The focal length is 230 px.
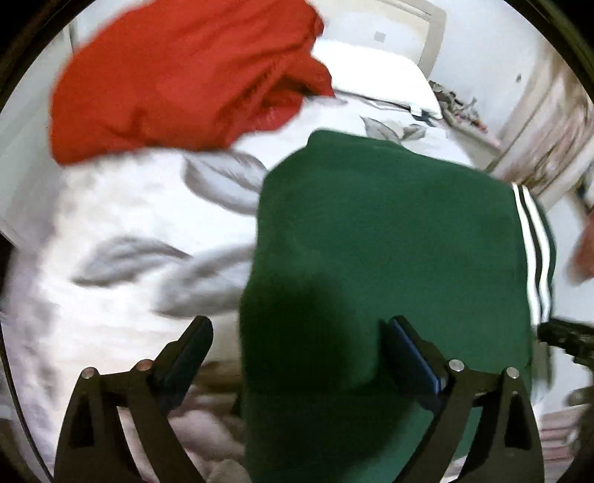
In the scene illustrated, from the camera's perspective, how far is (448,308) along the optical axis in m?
0.108

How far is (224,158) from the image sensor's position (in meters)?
0.418

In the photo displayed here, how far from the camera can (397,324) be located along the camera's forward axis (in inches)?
3.60

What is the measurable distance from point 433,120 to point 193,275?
0.988 metres

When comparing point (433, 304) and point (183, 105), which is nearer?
point (433, 304)

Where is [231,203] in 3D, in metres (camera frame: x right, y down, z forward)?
(-0.110, -0.081, 0.364)

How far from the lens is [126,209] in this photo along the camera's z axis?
32.9cm

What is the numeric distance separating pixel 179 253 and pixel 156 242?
4.9cm

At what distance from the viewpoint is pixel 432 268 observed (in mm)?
121

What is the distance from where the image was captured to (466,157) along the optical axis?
0.607m

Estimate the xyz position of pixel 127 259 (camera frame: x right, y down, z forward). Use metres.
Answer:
(-0.263, 0.012, 0.286)

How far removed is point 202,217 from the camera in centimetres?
34.0

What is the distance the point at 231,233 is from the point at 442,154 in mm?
663

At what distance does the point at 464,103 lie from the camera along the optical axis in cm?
94.8

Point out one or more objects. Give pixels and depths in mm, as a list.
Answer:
- folded dark green garment [385,261]: 124 mm
- floral bedspread [123,231]: 309 mm
- white pillow [375,77]: 666 mm
- crumpled red garment [178,77]: 346 mm

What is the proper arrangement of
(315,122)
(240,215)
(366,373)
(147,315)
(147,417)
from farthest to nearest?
(315,122) > (240,215) > (147,315) > (366,373) > (147,417)

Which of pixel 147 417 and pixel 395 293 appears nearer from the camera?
pixel 147 417

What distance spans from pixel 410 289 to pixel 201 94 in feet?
1.718
